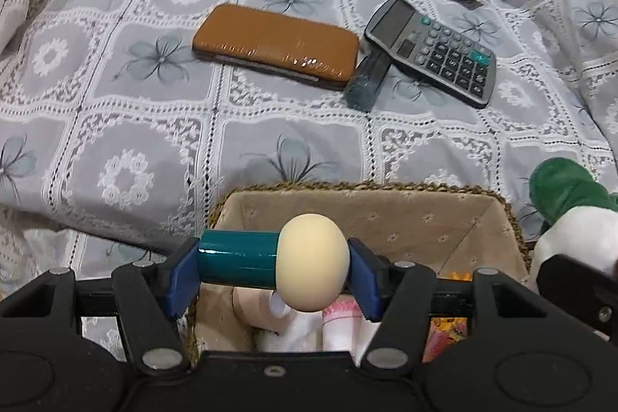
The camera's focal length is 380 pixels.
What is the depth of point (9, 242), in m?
0.303
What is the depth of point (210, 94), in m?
0.318
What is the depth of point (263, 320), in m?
0.249
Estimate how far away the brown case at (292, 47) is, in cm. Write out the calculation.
Actual size ~ 15.3 cm
Edges: (200, 25), (357, 63)
Size in the image = sqrt((357 - 200)**2 + (63 - 25)**2) = 162 px
Depth = focal length * actual size / size in the image = 380 * 15.3 / 162 = 35.9 cm
